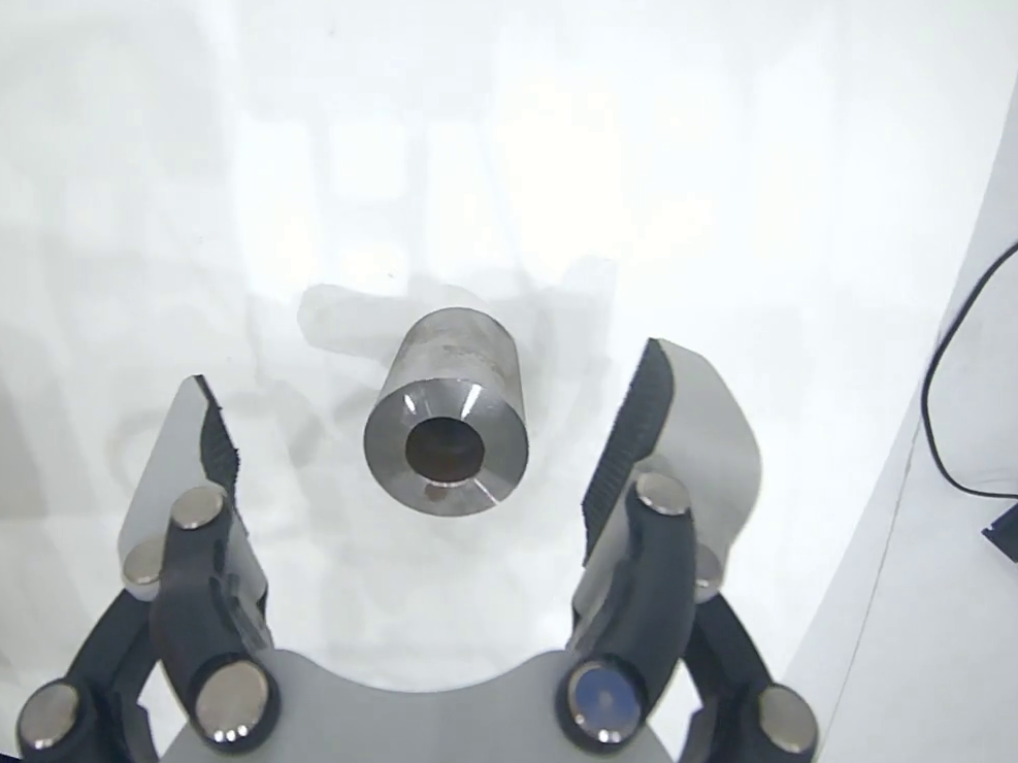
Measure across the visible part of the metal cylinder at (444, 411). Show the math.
Real size ≈ 3.3 cm
Edge pixels: (371, 411), (523, 411)
Apparent size = 523 − 371 = 152 px
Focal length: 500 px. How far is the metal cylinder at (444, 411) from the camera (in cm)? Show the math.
Depth = focal length × real size ÷ apparent size = 500 × 3.3 ÷ 152 = 10.9 cm
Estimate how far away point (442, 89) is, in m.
0.127
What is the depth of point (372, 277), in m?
0.150
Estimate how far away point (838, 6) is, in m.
0.108
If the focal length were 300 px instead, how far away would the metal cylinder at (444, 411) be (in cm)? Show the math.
Depth = focal length × real size ÷ apparent size = 300 × 3.3 ÷ 152 = 6.5 cm
